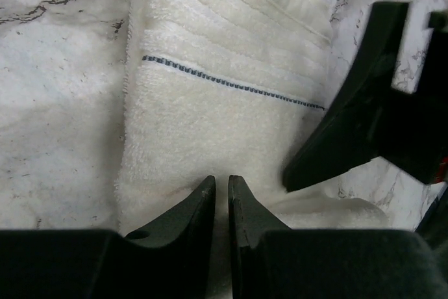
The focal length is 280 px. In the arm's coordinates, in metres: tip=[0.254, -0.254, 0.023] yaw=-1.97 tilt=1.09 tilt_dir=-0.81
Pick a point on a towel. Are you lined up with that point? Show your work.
Towel: pixel (229, 95)
Spot straight below the gripper: (204, 180)
Gap right in the image ≈ 0.006 m
Gap up in the image ≈ 0.046 m
Image right, in the arm's axes = (cos(yaw), sin(yaw)) = (cos(-1.97), sin(-1.97)) = (-0.389, -0.921)
Image up, in the arm's axes = (-sin(yaw), cos(yaw)) = (0.921, -0.389)
Move = gap right × image right + gap up × image up = 0.006 × (-0.389, -0.921) + 0.046 × (0.921, -0.389) = (0.040, -0.023) m
Target = tip + move = (0.254, -0.254) + (0.040, -0.023) = (0.294, -0.277) m
Distance to move = √(0.040² + (-0.023)²) = 0.046 m
Lined up (within 0.02 m)? 0.046 ≥ 0.02, so no
